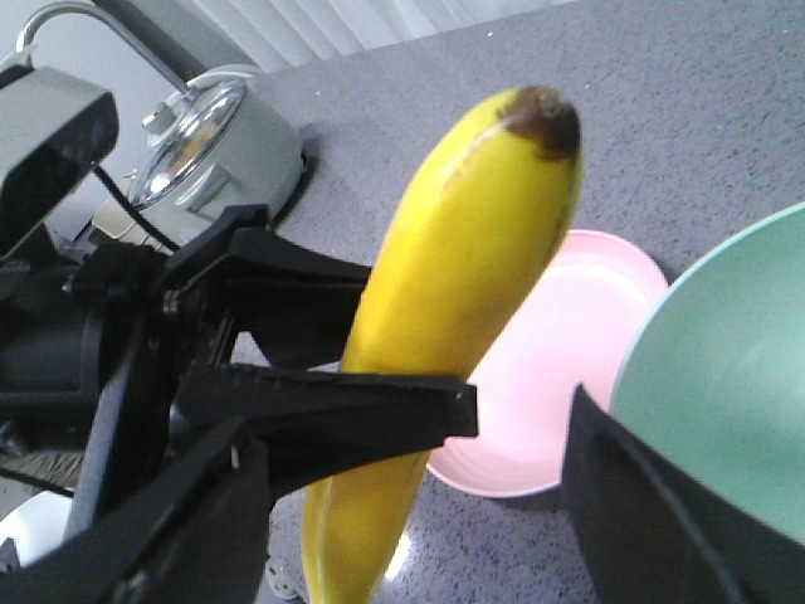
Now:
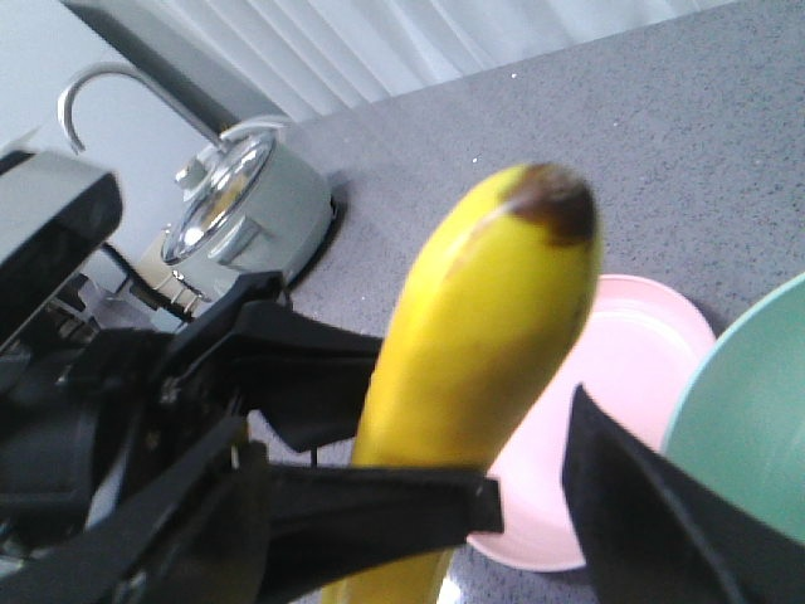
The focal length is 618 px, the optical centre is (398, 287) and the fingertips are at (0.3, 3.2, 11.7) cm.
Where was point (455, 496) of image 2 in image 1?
[438, 400]
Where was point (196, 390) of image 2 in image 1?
[196, 303]
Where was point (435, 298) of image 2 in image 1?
[433, 209]
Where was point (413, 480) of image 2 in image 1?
[400, 385]
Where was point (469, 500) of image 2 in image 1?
[450, 404]
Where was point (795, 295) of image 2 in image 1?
[746, 243]
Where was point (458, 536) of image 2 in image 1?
[437, 439]
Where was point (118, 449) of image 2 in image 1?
[122, 354]
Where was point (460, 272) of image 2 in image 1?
[457, 183]
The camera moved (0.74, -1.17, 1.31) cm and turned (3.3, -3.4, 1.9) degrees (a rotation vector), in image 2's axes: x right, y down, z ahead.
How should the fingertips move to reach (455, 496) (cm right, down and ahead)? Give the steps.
Match in image 1: (438, 400)
Lens distortion: small
Without the rotation = (438, 400) rotated by (-3.3, 3.4, -1.9) degrees = (480, 436)
Disparity in y = 436 - 496 = -60 px
Pixels from centre = 436 - 287 = 149 px
Depth = (focal length * move down - pixels from centre * move ahead) / disparity = (618 * (-1.17) - 149 * 1.31) / (-60) = (-723.06 - 195.19) / (-60) = -918.25 / (-60) = 15.3 cm
Right of the camera = (x - centre x) * depth / focal length = (455 - 398) * 15.3 / 618 = 1.4 cm
Down from the camera = (y - centre y) * depth / focal length = (496 - 287) * 15.3 / 618 = 5.2 cm
From the fingertips = (right, down, depth) - fingertips = (1.4, 5.2, 15.3) - (0.3, 3.2, 11.7) = (1.1, 2.0, 3.6) cm
Between the fingers? no
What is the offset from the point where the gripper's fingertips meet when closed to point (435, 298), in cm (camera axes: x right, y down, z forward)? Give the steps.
Match in image 1: (433, 209)
Lens distortion: small
Without the rotation = (433, 209) rotated by (-3.3, 3.4, -1.9) degrees = (468, 243)
Disparity in y = 243 - 298 = -55 px
Pixels from centre = 243 - 287 = -44 px
Depth = (focal length * move down - pixels from centre * move ahead) / disparity = (618 * (-1.17) - (-44) * 1.31) / (-55) = (-723.06 - (-57.64)) / (-55) = -665.42 / (-55) = 12.1 cm
Right of the camera = (x - centre x) * depth / focal length = (435 - 398) * 12.1 / 618 = 0.7 cm
Down from the camera = (y - centre y) * depth / focal length = (298 - 287) * 12.1 / 618 = 0.2 cm
From the fingertips = (right, down, depth) - fingertips = (0.7, 0.2, 12.1) - (0.3, 3.2, 11.7) = (0.4, -3.0, 0.4) cm
Between the fingers? no
